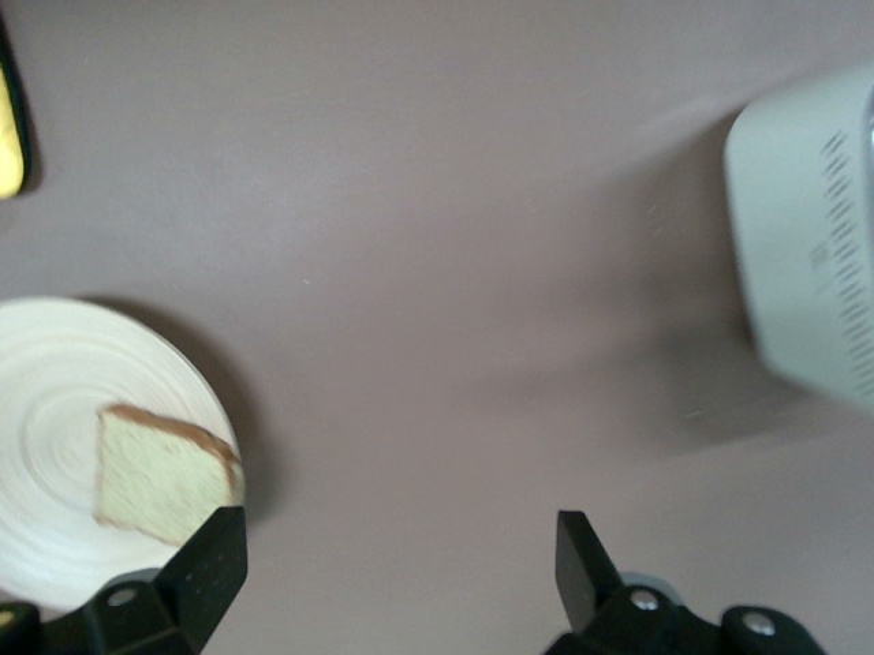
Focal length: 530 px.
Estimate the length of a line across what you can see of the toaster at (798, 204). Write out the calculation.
Real size ≈ 22.8 cm
Opposite edges: (798, 85), (798, 382)
Apparent size = 382 − 85 = 297 px
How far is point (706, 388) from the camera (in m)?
0.494
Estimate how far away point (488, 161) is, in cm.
45.8
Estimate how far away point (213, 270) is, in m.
0.481
